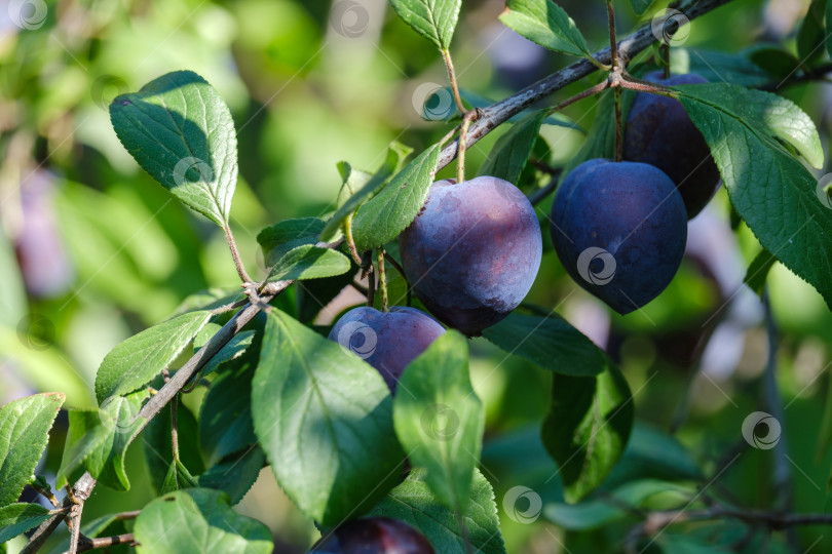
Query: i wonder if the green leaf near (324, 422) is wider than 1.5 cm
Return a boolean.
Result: True
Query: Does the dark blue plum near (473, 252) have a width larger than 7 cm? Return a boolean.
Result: False
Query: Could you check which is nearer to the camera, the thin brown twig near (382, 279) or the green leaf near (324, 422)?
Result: The green leaf
